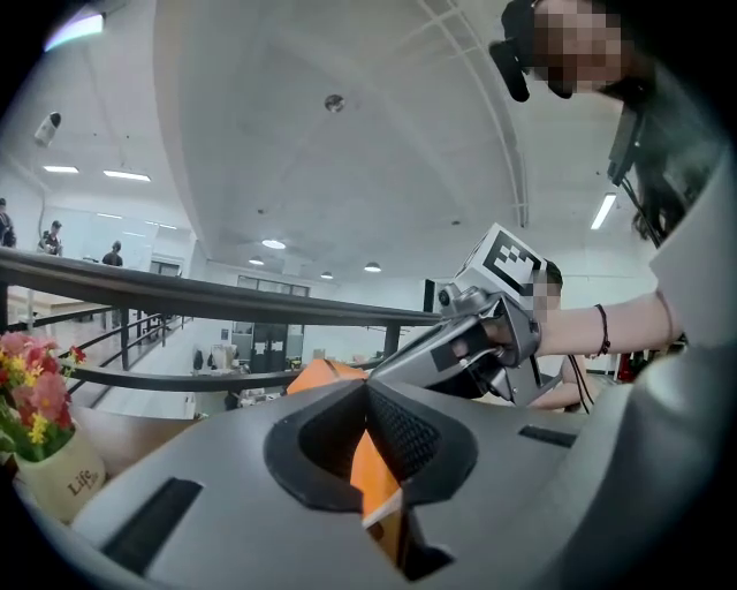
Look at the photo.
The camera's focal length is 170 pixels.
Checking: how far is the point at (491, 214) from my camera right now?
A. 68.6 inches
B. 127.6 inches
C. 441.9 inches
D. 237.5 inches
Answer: B
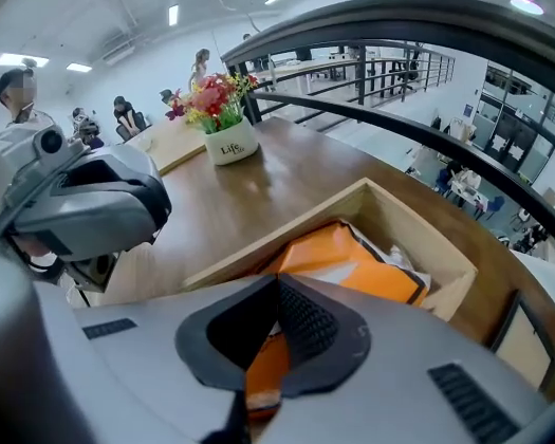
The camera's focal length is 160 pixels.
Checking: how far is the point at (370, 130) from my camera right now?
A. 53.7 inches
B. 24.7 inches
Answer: A
